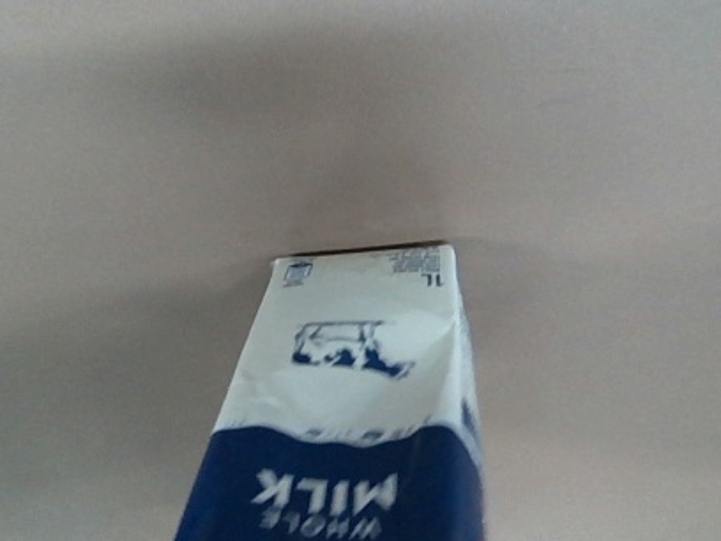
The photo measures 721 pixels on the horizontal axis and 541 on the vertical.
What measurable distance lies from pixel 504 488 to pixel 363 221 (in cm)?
15.3

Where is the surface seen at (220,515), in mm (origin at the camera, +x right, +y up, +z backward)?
(-33, -58, -159)

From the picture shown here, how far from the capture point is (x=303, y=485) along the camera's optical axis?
0.543ft

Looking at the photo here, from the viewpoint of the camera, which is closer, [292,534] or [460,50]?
[292,534]

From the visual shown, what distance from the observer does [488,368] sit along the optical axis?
0.30 meters

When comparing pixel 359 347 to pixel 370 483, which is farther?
pixel 359 347

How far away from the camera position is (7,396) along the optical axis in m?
0.33

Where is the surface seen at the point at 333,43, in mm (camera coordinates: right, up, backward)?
(-10, 83, -254)

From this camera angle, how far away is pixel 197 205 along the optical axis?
284 mm

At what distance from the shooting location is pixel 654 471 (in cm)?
31.9

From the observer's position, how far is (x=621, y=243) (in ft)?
0.90

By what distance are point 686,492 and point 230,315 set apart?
23.4cm

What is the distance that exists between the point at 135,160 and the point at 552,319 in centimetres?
18.5

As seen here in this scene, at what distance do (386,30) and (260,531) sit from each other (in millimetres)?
178

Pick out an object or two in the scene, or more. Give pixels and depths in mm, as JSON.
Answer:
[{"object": "milk", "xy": [347, 485], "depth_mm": 164}]

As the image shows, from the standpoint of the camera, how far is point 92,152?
0.912 ft

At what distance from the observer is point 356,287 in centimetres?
25.8
